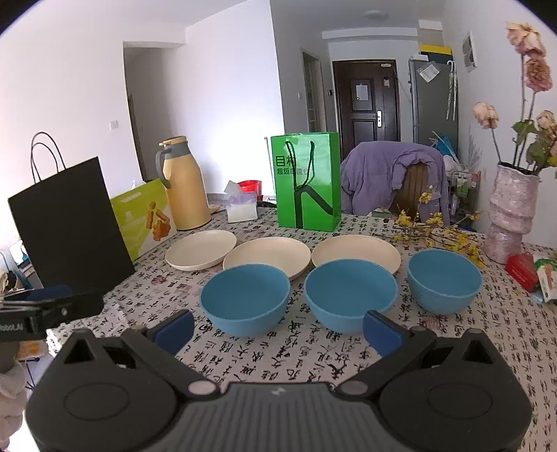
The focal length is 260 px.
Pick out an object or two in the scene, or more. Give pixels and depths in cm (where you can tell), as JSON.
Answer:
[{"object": "black bag", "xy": [66, 223], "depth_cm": 45.3}, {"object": "green bag", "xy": [306, 181], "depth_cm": 71.1}, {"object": "vase", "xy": [512, 212]}]

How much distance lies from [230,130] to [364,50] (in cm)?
324.0

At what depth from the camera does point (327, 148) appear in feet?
2.100

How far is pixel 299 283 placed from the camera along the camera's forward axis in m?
0.553

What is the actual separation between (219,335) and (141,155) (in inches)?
194.96

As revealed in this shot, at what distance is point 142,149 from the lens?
411.6 cm

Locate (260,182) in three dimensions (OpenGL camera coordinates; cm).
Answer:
(-24.7, 92.9, -341.5)

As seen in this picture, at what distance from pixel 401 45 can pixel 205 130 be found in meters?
3.955

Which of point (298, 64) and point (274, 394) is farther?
point (298, 64)

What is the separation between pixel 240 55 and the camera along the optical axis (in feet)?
8.404

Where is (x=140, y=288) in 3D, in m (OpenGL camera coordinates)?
(-0.353, -0.096, -0.588)

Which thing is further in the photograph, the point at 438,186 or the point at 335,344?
the point at 438,186

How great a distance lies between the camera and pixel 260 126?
300.2 cm

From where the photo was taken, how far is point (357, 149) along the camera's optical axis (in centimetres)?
128.6

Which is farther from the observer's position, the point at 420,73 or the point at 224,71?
the point at 224,71

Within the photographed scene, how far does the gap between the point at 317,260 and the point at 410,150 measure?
0.950 m

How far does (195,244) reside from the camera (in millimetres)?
770

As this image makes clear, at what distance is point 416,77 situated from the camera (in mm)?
2247
